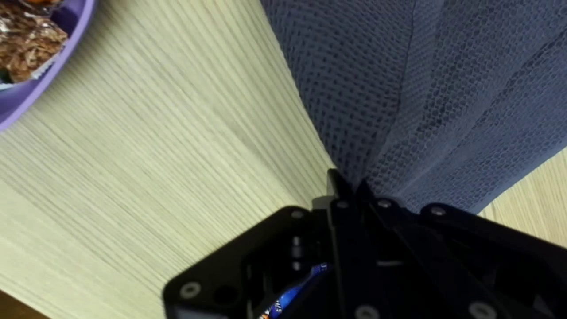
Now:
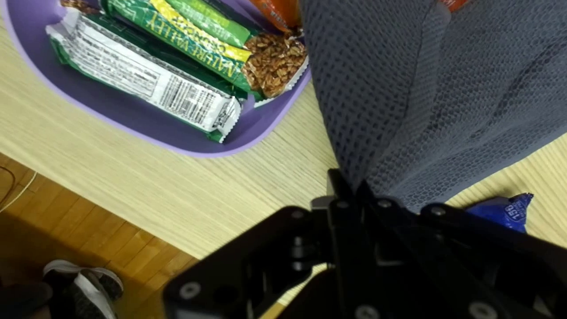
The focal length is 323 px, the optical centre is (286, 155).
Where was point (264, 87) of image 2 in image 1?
[10, 68]
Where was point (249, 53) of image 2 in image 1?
out of view
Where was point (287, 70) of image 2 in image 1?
[37, 54]
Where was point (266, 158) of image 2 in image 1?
[38, 156]
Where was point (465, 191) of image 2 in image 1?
hidden
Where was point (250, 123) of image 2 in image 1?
[3, 109]
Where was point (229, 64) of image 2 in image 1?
out of view
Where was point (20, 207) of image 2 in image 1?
out of view
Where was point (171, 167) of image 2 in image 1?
out of view
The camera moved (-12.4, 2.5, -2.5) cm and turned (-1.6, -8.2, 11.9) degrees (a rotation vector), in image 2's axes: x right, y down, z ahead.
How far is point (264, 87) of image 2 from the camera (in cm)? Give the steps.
Same point in image 1: (10, 68)
Lens distortion: small
Without the rotation = (10, 68) rotated by (1.6, 8.2, -11.9) degrees = (69, 117)
Disparity in x = 69 - 264 = -195 px
Pixels from centre = 69 - 286 = -217 px
Depth = (focal length × move right - pixels from centre × move ahead) / disparity = (323 × (-12.4) - (-217) × (-2.5)) / (-195) = (-4005.2 - 542.5) / (-195) = -4547.7 / (-195) = 23.3 cm
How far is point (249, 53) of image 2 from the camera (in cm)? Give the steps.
Same point in image 1: out of view, so can't triangulate
Depth by eye ≈ 21.2 cm
